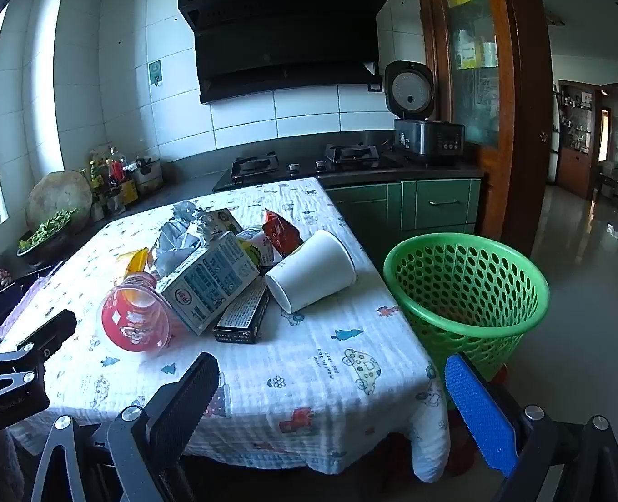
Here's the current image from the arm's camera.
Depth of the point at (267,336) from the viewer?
It's about 28.0 cm away.

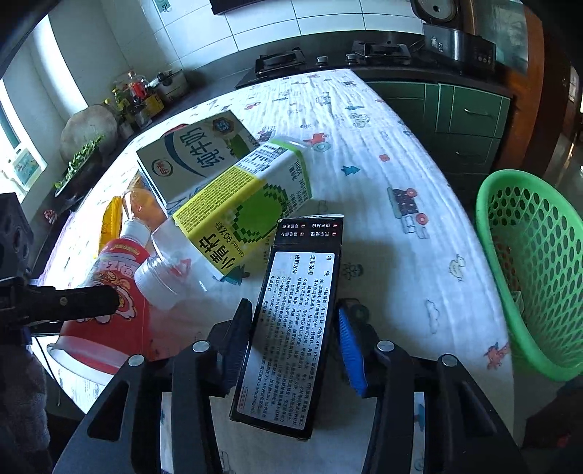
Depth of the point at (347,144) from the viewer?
It's about 23.1 cm away.

